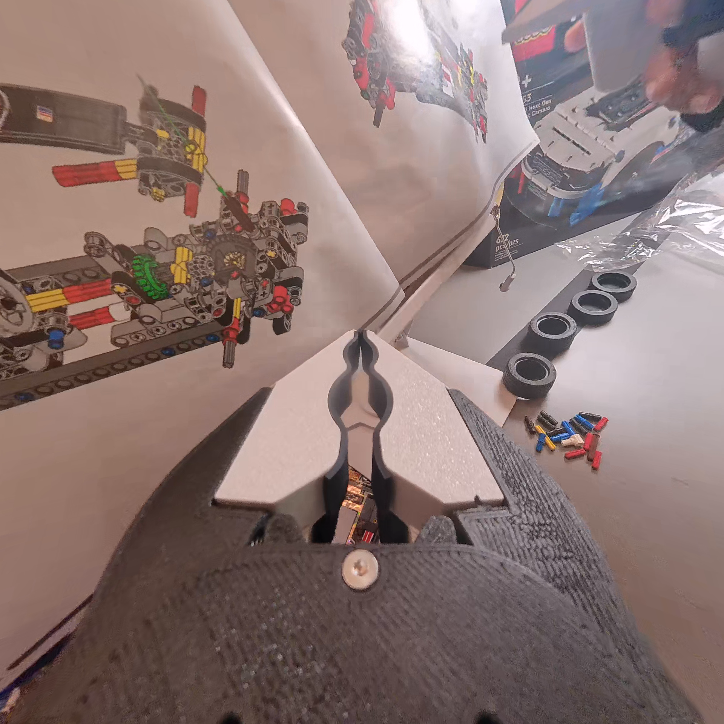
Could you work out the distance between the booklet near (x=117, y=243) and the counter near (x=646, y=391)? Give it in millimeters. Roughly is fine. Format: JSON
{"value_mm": 387}
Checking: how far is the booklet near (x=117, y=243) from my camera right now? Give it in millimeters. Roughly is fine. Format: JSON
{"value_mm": 100}
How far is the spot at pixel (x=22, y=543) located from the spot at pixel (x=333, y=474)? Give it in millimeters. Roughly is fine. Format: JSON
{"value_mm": 127}
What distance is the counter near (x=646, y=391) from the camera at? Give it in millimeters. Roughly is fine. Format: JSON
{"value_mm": 275}
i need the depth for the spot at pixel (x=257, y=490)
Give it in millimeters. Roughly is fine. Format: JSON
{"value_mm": 66}
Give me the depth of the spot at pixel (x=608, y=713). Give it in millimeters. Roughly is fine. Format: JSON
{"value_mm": 37}
